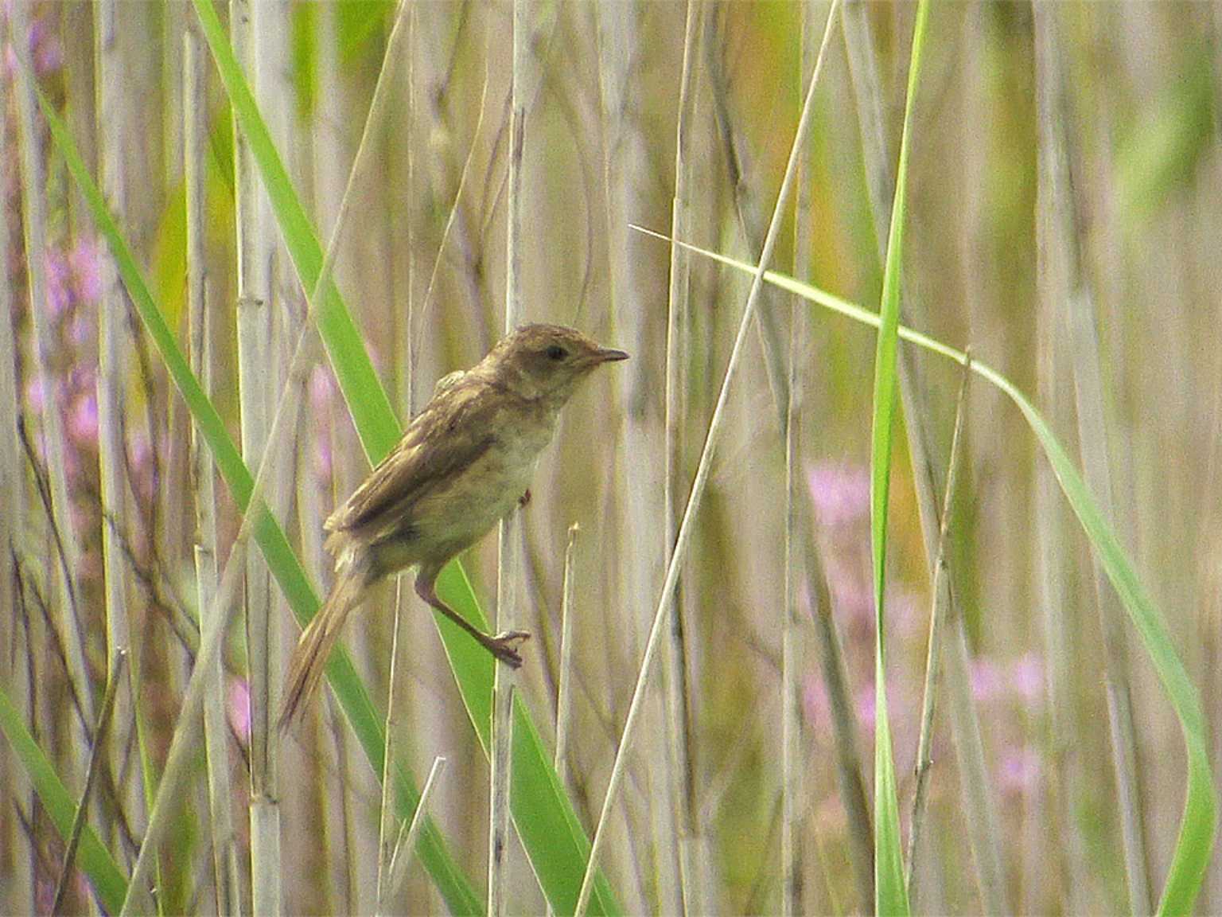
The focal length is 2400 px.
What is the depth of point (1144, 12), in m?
0.760
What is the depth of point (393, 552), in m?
0.621
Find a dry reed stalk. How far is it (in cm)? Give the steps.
Location: (802, 522)
Opposite edges: (710, 33), (867, 895)
Span in the image = √((867 − 710)² + (895 − 33)²) = 876 px
Physical span ≈ 23.0 cm
Distance = focal length × physical span ÷ span in the image = 2400 × 23.0 ÷ 876 = 63.0 cm
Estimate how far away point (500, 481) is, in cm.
61.9
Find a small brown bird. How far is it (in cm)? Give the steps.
Location: (447, 485)
Opposite edges: (281, 723), (570, 329)
Span in the image = √((570 − 281)² + (723 − 329)²) = 489 px
Physical span ≈ 12.7 cm
Distance = focal length × physical span ÷ span in the image = 2400 × 12.7 ÷ 489 = 62.3 cm
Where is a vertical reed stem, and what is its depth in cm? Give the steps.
Location: (208, 475)
Opposite edges: (188, 31), (227, 912)
Span in the image = √((227 − 188)² + (912 − 31)²) = 882 px
Physical span ≈ 22.8 cm
Distance = focal length × physical span ÷ span in the image = 2400 × 22.8 ÷ 882 = 62.0 cm
